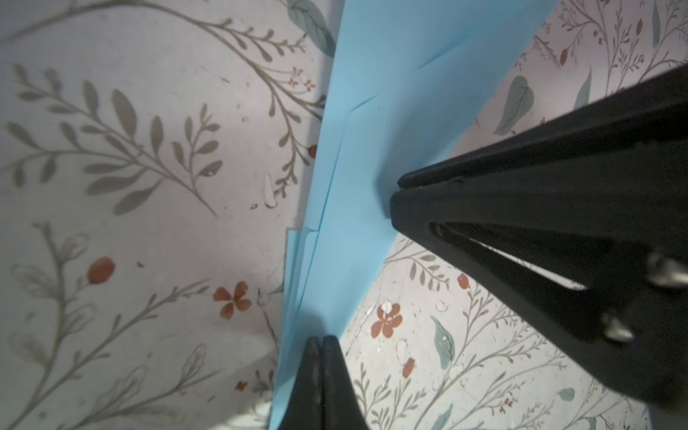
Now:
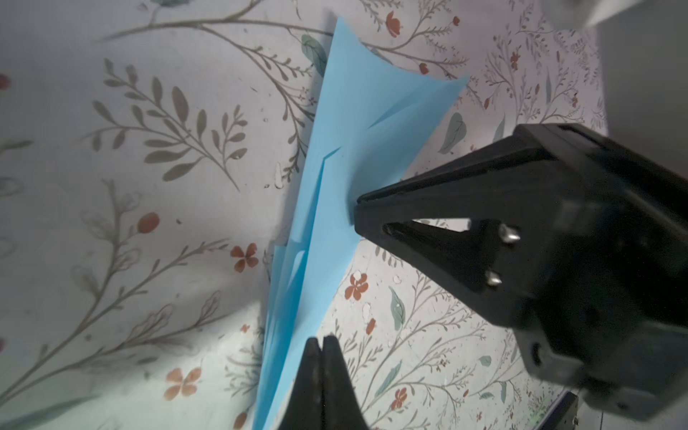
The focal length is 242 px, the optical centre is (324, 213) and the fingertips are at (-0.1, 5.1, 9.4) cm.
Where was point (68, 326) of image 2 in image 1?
[16, 405]
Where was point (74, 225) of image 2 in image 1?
[5, 284]
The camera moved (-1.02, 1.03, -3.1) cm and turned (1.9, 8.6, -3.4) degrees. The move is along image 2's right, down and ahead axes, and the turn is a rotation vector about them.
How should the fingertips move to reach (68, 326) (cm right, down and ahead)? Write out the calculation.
Match in image 1: (16, 405)
Lens distortion: small
With the camera's turn undone = (16, 405) rotated by (-1.9, -8.6, 3.4) degrees = (-132, 446)
Shift in x = -132 - 68 = -200 px
Pixels from centre = -132 - 324 = -456 px
Depth = (focal length * move right - pixels from centre * move ahead) / shift = (242 * (-1.02) - (-456) * (-3.1)) / (-200) = (-246.84 - 1413.6) / (-200) = -1660.44 / (-200) = 8.3 cm
Right of the camera: about -8.8 cm
Down from the camera: about 3.7 cm
From the fingertips = (right, down, depth) - fingertips = (-8.8, 3.7, 8.3) - (-0.1, 5.1, 9.4) = (-8.7, -1.4, -1.1) cm
Between the fingers? no
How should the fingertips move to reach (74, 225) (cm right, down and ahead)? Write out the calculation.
Match in image 1: (5, 284)
Lens distortion: small
With the camera's turn undone = (5, 284) rotated by (-1.9, -8.6, 3.4) degrees = (-131, 287)
Shift in x = -131 - 74 = -205 px
Pixels from centre = -131 - 324 = -455 px
Depth = (focal length * move right - pixels from centre * move ahead) / shift = (242 * (-1.02) - (-455) * (-3.1)) / (-205) = (-246.84 - 1410.5) / (-205) = -1657.34 / (-205) = 8.1 cm
Right of the camera = (x - centre x) * depth / focal length = (74 - 324) * 8.1 / 242 = -8.4 cm
Down from the camera = (y - centre y) * depth / focal length = (225 - 213) * 8.1 / 242 = 0.4 cm
From the fingertips = (right, down, depth) - fingertips = (-8.4, 0.4, 8.1) - (-0.1, 5.1, 9.4) = (-8.3, -4.7, -1.3) cm
Between the fingers? no
